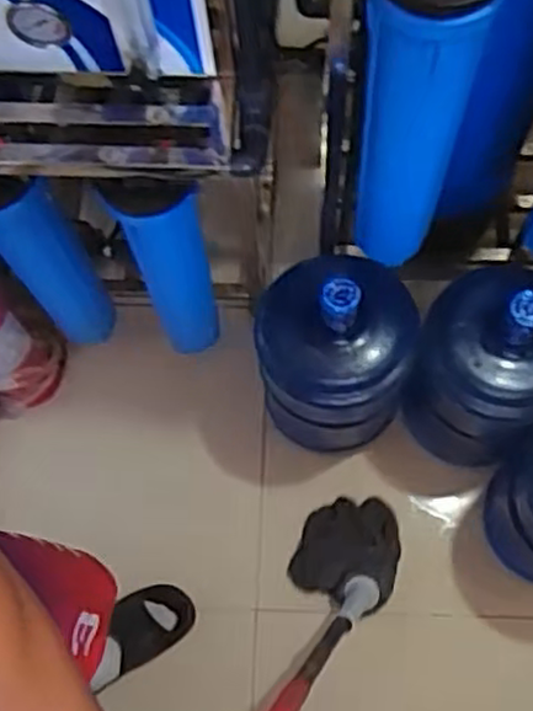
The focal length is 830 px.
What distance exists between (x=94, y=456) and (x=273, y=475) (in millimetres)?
342

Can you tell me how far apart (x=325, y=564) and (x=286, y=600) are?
9.6 centimetres

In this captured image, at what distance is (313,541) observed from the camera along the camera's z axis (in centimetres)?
148.7

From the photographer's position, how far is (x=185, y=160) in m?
0.958

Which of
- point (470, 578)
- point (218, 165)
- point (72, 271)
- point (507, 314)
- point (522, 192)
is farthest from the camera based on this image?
point (522, 192)

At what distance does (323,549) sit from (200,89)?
823 millimetres

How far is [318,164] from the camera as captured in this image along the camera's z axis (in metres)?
1.820

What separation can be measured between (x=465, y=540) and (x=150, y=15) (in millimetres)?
1043

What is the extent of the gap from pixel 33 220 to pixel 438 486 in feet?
2.762

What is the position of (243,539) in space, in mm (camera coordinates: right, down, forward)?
(-43, 341, 1519)

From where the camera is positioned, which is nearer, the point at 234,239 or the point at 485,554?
the point at 485,554

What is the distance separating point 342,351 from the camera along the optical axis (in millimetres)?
1212

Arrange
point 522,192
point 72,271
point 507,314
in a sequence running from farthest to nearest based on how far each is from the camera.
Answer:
point 522,192 → point 72,271 → point 507,314

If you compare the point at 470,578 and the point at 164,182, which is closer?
the point at 164,182

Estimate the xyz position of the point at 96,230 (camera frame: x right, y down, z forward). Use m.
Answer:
(-0.292, -0.212, 1.475)

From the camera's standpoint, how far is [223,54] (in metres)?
0.978

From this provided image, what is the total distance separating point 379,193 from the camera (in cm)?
98.3

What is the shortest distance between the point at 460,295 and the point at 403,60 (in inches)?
21.78

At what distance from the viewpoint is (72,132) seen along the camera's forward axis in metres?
0.987

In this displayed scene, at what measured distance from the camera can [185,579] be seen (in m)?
1.487

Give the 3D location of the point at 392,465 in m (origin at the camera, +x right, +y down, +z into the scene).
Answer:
(0.236, 0.207, 1.545)

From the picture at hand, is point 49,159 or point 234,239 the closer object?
point 49,159

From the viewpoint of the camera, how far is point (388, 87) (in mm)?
834
